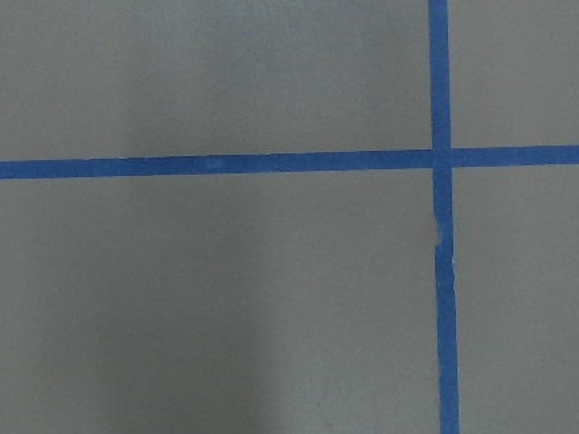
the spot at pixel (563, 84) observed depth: 32.6 cm.
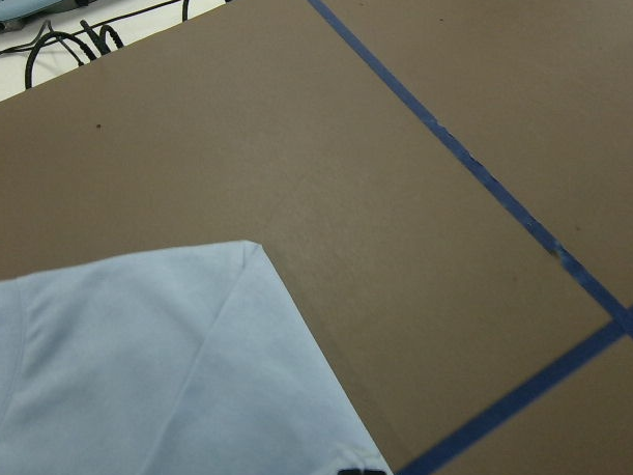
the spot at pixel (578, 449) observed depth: 23.5 cm.
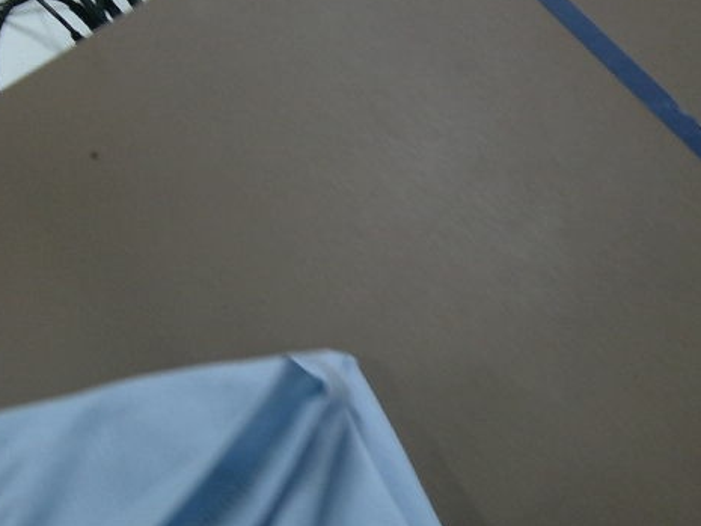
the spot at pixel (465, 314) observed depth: 24.8 cm.
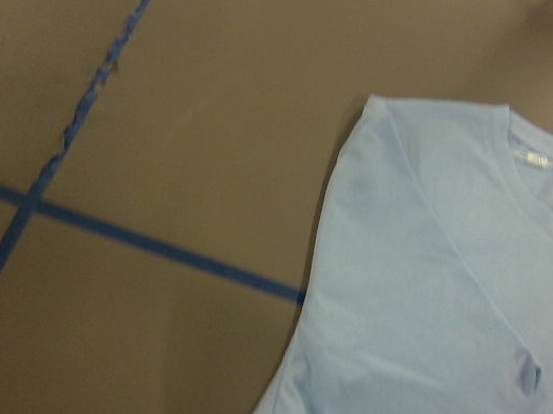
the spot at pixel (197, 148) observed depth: 37.2 cm.
